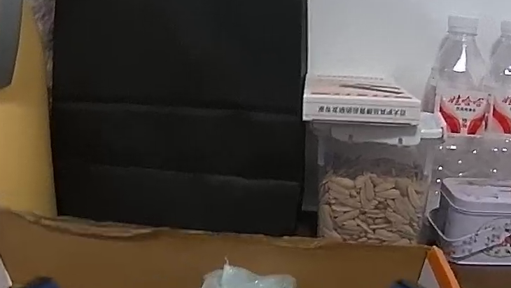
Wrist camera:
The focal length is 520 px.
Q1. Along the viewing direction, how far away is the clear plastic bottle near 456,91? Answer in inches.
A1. 19.5 inches

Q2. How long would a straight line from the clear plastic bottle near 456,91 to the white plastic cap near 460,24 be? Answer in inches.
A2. 2.8 inches

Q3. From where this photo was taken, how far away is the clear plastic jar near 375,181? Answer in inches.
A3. 17.8 inches

